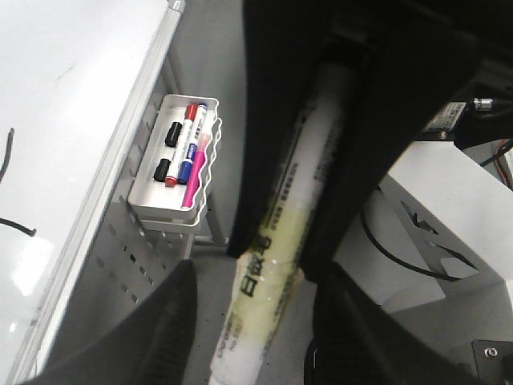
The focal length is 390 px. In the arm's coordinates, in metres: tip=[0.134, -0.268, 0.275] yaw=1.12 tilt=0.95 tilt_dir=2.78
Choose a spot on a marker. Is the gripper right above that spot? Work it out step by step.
Marker: at (171, 178)
Going straight down, the gripper lands at: (255, 288)
Error right in the image: about -0.146 m
Error up in the image: about 0.254 m
Image right, in the arm's axes = (cos(yaw), sin(yaw)) = (cos(1.12), sin(1.12)) = (0.436, 0.900)
Image up, in the arm's axes = (-sin(yaw), cos(yaw)) = (-0.900, 0.436)
Move = error right * image right + error up * image up = -0.146 * (0.436, 0.900) + 0.254 * (-0.900, 0.436) = (-0.292, -0.021) m
Target = tip + move = (0.134, -0.268) + (-0.292, -0.021) = (-0.158, -0.289) m
Distance to move = sqrt((-0.292)^2 + (-0.021)^2) = 0.293 m
Lined up (within 0.02 m)? 0.293 >= 0.02, so no
